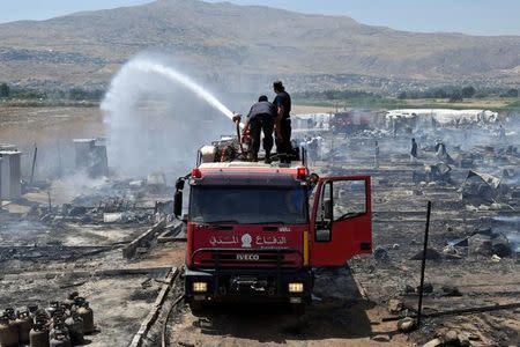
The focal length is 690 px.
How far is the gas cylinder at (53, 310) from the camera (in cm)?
1157.8
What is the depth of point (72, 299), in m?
12.148
